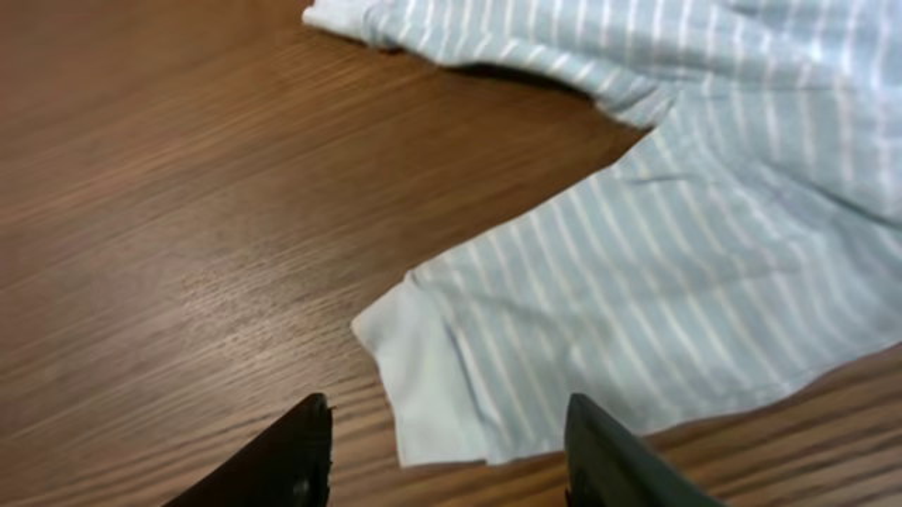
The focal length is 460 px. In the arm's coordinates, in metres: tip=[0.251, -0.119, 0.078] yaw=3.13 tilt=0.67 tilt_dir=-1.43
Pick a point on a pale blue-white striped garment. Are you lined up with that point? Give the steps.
Pale blue-white striped garment: at (694, 282)
Going straight down, the gripper lands at: (475, 384)
Offset right in the image ≈ 0.087 m
Offset up in the image ≈ 0.040 m
Image right, in the arm's axes = (cos(yaw), sin(yaw)) = (cos(3.13), sin(3.13)) = (-1.000, 0.012)
Image up, in the arm's axes = (-sin(yaw), cos(yaw)) = (-0.012, -1.000)
Move = offset right · image right + offset up · image up = 0.087 · (-1.000, 0.012) + 0.040 · (-0.012, -1.000) = (-0.087, -0.039) m
New position = tip + move = (0.251, -0.119) + (-0.087, -0.039) = (0.164, -0.158) m
Length of the move = √((-0.087)² + (-0.039)²) = 0.095 m
Lined up (within 0.02 m)? 0.095 ≥ 0.02, so no
